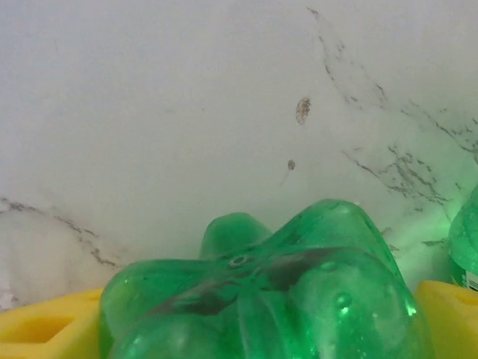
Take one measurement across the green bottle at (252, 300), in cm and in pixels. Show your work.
Actual size ≈ 6.7 cm
Edge pixels: (101, 300), (414, 300)
Size in the image = 414 - 101 = 313 px
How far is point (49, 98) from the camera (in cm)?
7.9
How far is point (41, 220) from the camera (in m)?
0.081
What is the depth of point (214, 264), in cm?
8.2
